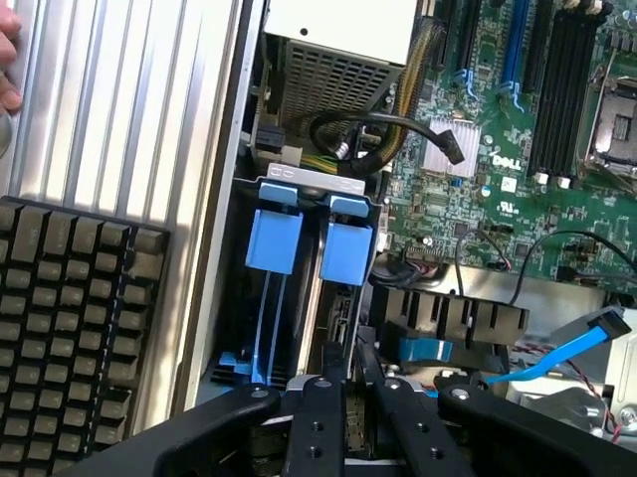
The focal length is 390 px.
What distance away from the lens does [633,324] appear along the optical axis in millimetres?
256

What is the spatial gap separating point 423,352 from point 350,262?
0.10m

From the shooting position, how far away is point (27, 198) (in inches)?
11.92

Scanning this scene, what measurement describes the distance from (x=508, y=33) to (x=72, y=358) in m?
0.43

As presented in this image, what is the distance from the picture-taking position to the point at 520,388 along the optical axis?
0.822ft

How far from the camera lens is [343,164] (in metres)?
0.24

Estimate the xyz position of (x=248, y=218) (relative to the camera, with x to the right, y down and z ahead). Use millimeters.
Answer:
(-32, -11, 183)

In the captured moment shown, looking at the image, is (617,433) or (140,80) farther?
(140,80)

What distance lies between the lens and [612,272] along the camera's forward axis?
0.34 meters

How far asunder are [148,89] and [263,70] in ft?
0.58

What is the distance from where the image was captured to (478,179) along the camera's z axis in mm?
321

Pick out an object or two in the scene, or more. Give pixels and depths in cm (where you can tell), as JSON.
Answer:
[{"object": "looped black cable", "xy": [379, 134]}, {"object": "blue flat cable", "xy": [557, 359]}, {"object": "disk", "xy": [345, 253], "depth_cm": 17.5}]

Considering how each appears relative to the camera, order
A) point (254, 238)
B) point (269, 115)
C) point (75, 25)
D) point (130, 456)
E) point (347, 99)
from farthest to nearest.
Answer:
point (75, 25) > point (347, 99) > point (269, 115) > point (254, 238) > point (130, 456)

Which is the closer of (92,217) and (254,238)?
(254,238)

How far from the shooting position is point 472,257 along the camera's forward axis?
0.33 m

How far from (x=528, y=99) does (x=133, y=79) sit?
1.065 feet

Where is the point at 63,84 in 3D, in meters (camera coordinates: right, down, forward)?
(-0.200, -0.124, 0.304)

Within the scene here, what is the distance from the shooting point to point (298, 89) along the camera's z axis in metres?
0.21
